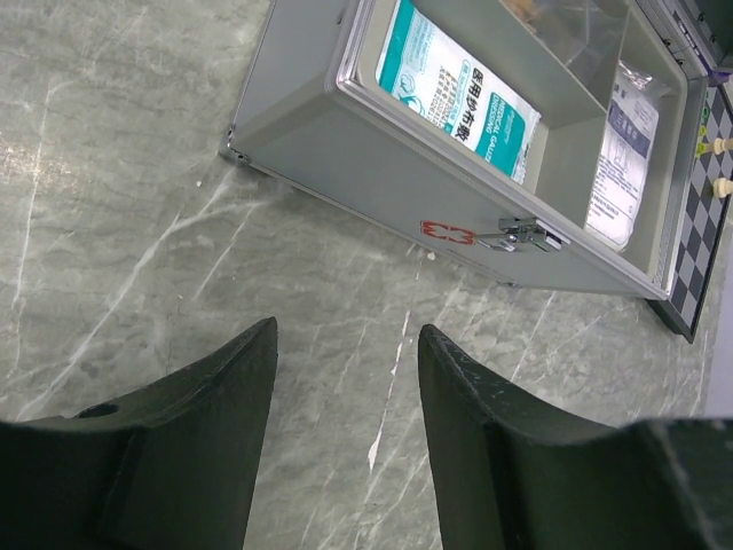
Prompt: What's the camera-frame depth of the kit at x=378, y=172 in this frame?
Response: 7.8 inches from the camera.

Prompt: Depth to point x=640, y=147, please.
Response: That's 10.9 inches.

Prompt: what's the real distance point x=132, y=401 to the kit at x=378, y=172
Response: About 5.7 inches.

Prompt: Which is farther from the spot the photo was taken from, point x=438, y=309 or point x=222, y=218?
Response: It would be point x=438, y=309.

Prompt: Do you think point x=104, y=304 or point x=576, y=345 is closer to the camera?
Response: Should be point x=104, y=304.

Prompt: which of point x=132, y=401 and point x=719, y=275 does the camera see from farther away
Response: Point x=719, y=275 is further away.

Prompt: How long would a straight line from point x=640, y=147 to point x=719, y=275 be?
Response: Straight line: 20.6 inches.

